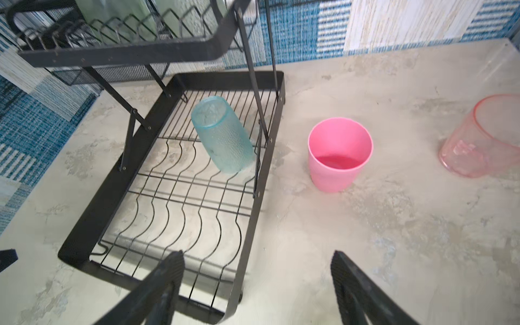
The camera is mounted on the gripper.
Question: If I stand where the camera is, which way do I move my hand to go from the teal cup @ (x=222, y=135) to the pink cup @ (x=338, y=154), left or right?
Answer: right

Question: Horizontally in the camera view, the space between the pink cup @ (x=338, y=154) and the teal cup @ (x=222, y=135) lies on which side of the teal cup @ (x=222, y=135), right or left?
Answer: right

